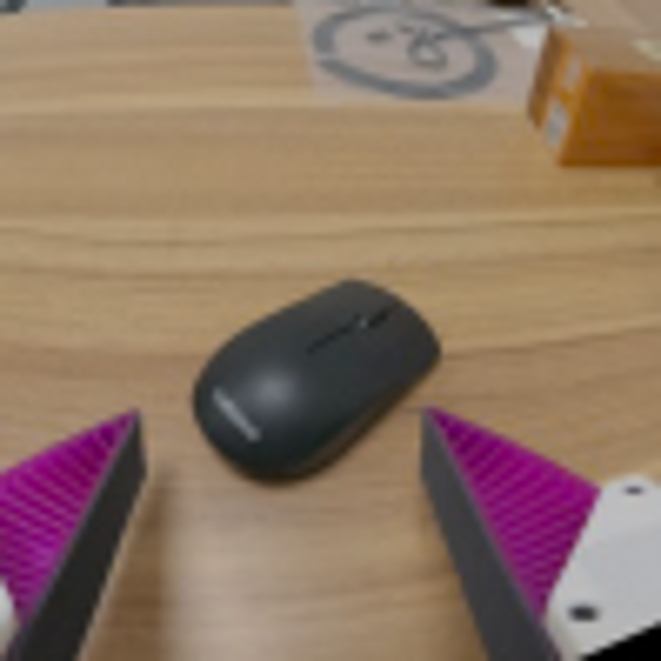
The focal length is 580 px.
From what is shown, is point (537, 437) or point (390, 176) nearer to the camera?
point (537, 437)

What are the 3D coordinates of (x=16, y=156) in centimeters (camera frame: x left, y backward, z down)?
(19.8, -31.8, -10.2)

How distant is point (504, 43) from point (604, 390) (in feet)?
1.16

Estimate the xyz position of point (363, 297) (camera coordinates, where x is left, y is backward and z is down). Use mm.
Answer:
(-14, -252, -14)

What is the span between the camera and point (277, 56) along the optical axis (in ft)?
1.36

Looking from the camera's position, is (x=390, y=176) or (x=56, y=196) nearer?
(x=56, y=196)

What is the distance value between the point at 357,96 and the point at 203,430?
274 millimetres

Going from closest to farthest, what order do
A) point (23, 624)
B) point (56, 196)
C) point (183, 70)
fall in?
point (23, 624) < point (56, 196) < point (183, 70)

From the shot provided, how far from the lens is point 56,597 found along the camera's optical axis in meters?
0.09

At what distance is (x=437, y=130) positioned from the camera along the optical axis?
1.221 ft

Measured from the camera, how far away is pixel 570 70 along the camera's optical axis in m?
0.33

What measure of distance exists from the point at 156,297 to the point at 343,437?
114 mm

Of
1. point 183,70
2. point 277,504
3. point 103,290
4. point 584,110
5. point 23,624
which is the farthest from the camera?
point 183,70

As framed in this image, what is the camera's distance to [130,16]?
44.7 centimetres

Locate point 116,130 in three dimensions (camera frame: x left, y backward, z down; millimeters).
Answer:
(138, -344, -126)

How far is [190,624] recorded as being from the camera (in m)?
0.18

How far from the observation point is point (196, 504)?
21.4 centimetres

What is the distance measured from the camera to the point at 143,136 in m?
0.34

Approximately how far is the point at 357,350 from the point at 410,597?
0.10 m

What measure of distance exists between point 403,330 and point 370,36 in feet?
1.03

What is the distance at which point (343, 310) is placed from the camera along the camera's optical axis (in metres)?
0.24

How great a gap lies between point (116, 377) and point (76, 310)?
0.04 meters
